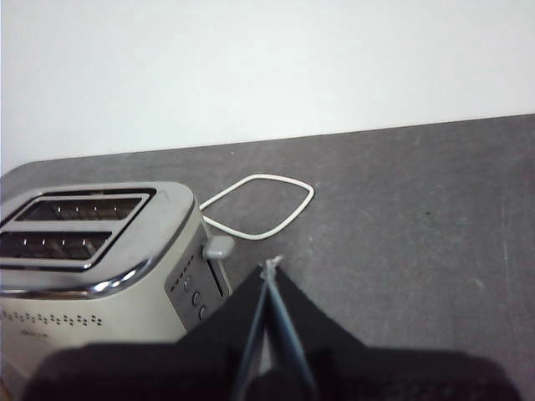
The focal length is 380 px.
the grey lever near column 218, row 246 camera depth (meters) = 0.36
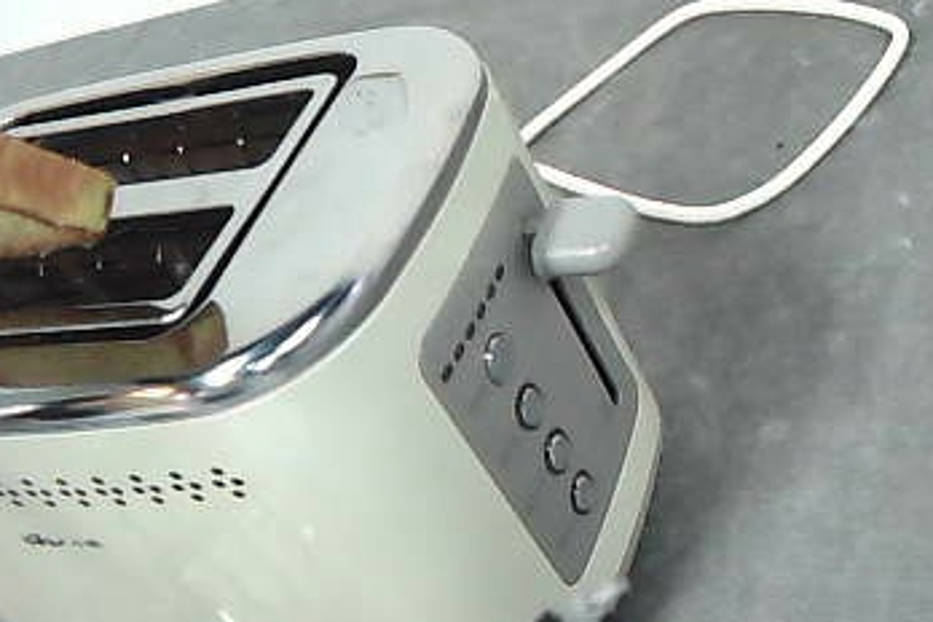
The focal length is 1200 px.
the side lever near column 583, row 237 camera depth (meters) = 0.34
